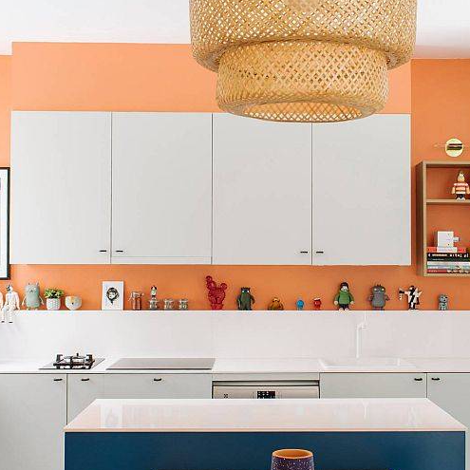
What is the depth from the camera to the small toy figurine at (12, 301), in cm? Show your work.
Opposite edges: (11, 283), (4, 322)
True span parallel to the image plane ≈ 23.4 cm
Span in the image = √((11 − 4)² + (322 − 283)²) = 40 px
Focal length ≈ 810 px
Distance = focal length × true span / span in the image = 810 × 23.4 / 40 = 473.9 cm
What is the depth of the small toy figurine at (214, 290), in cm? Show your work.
Opposite edges: (212, 275), (212, 310)
True span parallel to the image plane ≈ 20.6 cm
Span in the image = 310 − 275 = 35 px
Distance = focal length × true span / span in the image = 810 × 20.6 / 35 = 476.7 cm
